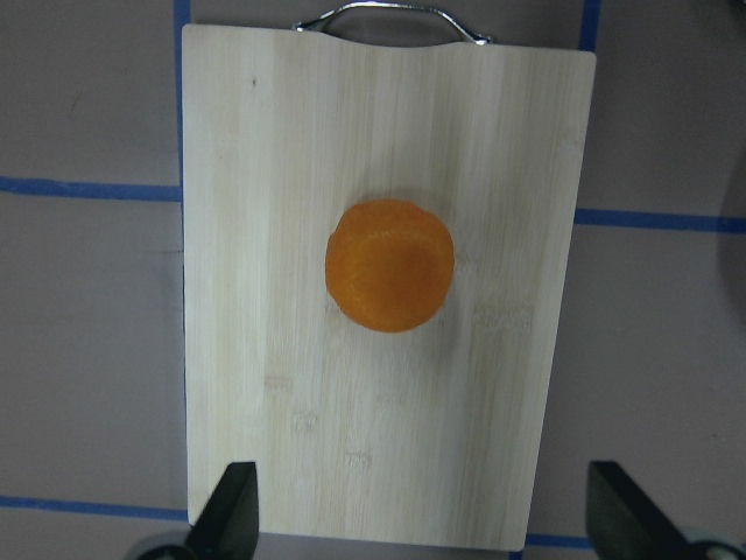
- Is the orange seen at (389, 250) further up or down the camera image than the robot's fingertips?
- up
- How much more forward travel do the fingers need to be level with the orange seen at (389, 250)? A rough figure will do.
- 10 centimeters
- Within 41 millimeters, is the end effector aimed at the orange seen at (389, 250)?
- no
